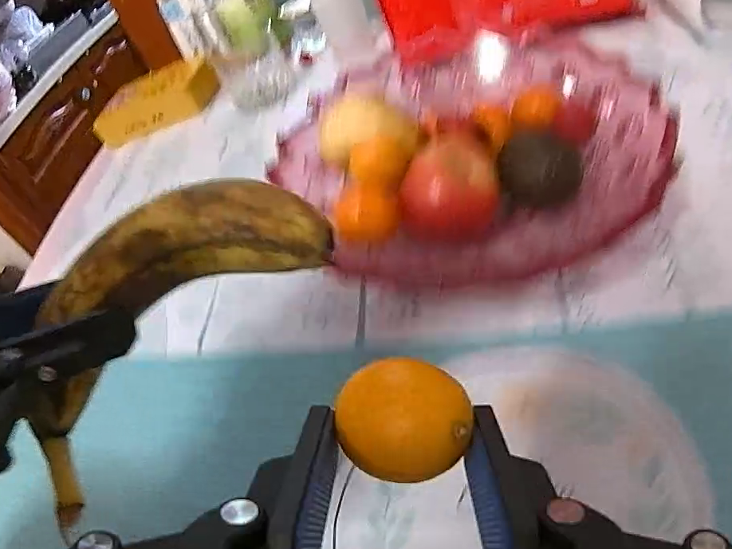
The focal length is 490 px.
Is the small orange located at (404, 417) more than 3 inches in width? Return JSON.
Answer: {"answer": false}
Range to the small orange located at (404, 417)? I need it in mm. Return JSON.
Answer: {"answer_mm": 105}
